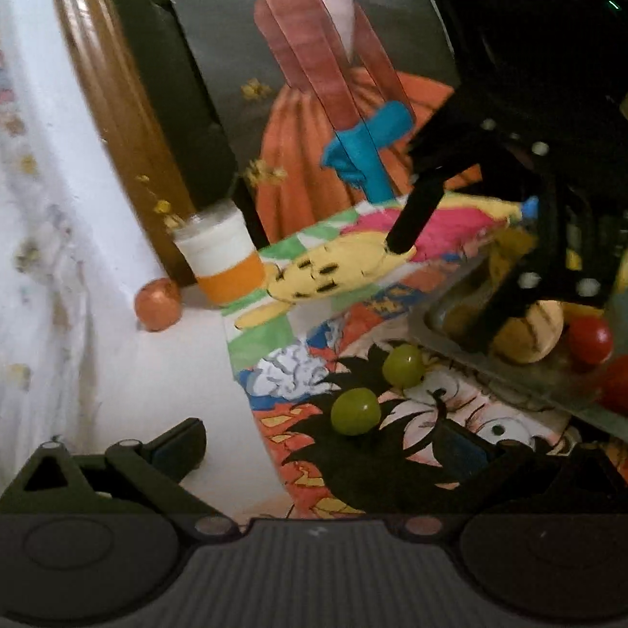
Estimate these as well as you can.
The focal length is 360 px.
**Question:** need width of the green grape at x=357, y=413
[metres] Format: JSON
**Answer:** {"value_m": 0.027}

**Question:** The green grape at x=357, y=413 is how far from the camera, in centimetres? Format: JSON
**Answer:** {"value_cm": 18.5}

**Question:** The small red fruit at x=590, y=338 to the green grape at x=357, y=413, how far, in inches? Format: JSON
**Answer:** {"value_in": 5.5}

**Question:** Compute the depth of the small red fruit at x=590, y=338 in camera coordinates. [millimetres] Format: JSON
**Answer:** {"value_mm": 157}

